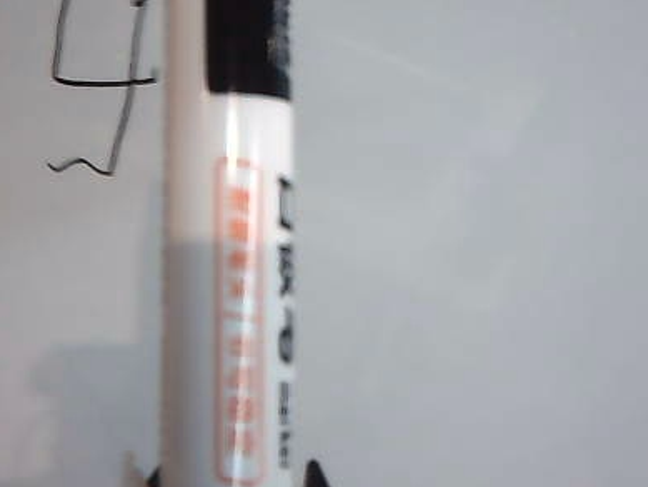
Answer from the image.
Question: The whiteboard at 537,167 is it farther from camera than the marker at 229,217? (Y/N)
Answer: Y

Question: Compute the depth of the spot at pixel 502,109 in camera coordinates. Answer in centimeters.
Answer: 35.1cm

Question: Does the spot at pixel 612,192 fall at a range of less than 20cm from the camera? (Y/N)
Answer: N

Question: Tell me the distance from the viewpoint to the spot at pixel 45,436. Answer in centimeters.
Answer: 58.0cm

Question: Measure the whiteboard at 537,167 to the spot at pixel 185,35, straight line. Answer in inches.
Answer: 12.0in

